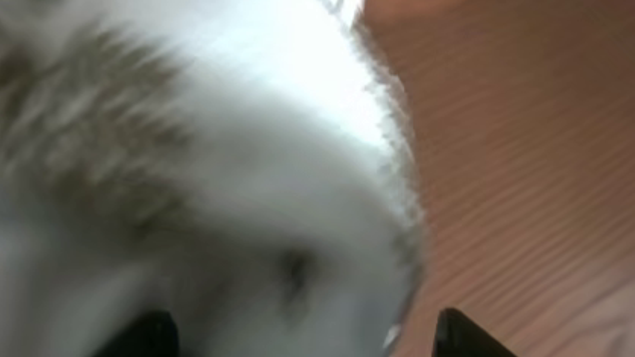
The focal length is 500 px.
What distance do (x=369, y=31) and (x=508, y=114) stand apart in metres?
0.083

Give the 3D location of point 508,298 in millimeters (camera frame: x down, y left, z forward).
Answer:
(55, -87, 231)

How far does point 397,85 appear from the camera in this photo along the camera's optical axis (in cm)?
21.7

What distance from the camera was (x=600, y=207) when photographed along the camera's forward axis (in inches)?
10.37

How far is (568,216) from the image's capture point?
0.830ft

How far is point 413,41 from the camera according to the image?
22.3 centimetres

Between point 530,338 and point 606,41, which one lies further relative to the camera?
point 606,41

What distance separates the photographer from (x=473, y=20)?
0.788 ft

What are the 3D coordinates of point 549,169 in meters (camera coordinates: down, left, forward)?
(-0.005, -0.115, 0.251)

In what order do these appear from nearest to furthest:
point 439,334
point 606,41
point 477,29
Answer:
point 439,334 < point 477,29 < point 606,41

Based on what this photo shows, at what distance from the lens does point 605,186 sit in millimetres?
267

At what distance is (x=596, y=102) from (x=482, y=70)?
7.9cm

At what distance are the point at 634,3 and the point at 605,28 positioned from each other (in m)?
0.035

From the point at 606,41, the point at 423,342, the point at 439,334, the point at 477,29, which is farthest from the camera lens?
the point at 606,41

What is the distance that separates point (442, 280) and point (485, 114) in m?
0.081

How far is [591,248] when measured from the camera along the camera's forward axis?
25.7 centimetres

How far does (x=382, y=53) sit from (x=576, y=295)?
15.3 cm

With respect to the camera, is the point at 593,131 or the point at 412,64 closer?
the point at 412,64

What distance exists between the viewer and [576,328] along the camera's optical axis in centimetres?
24.6

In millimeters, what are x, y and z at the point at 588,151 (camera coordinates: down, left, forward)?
(-15, -142, 264)

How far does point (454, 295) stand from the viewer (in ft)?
0.715

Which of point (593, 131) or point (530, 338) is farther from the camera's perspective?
point (593, 131)
